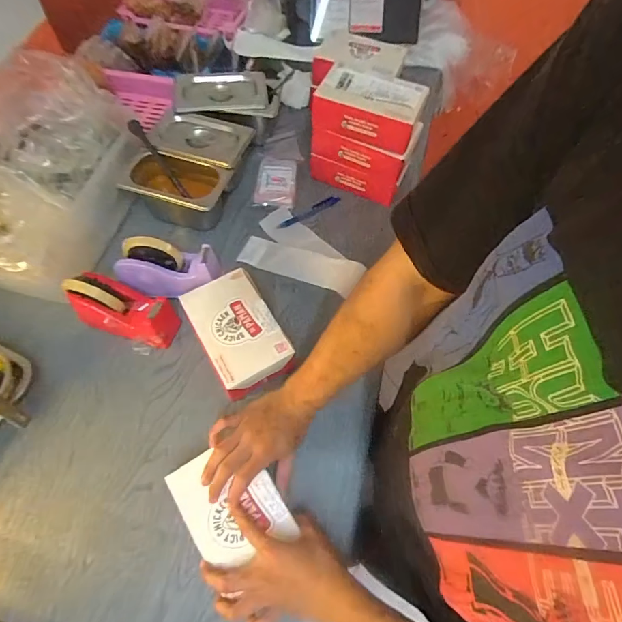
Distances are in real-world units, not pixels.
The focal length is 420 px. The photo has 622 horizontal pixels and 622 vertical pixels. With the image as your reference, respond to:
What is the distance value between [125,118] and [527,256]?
767mm

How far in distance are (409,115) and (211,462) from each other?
0.60 m

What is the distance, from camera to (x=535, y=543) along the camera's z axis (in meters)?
0.21

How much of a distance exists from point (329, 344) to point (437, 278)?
0.509ft

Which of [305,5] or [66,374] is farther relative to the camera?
[305,5]

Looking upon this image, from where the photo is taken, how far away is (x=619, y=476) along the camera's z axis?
170mm

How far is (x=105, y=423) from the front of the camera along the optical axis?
60.8 cm

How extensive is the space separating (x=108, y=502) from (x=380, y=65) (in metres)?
0.92

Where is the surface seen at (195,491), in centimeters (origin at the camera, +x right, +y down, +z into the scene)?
(-14.3, 22.4, 51.7)

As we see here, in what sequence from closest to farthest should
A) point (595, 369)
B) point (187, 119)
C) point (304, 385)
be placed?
point (595, 369)
point (304, 385)
point (187, 119)

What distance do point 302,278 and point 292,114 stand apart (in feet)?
1.53

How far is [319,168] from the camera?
0.82 m

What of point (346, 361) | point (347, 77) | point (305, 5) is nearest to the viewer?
point (346, 361)

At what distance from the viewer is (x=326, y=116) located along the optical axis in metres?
0.72

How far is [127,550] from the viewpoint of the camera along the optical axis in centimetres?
52.8

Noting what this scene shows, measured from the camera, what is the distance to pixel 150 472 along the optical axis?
58.1 cm

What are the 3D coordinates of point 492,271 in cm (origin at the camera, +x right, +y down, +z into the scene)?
(10.5, -2.3, 24.0)

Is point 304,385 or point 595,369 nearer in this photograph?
point 595,369

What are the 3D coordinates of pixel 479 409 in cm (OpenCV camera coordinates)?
(11.2, 6.5, 27.6)

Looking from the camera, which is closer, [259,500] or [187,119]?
[259,500]

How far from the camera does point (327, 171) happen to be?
32.14 inches

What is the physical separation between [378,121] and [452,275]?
16.69 inches

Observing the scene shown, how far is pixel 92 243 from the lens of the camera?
0.69 metres
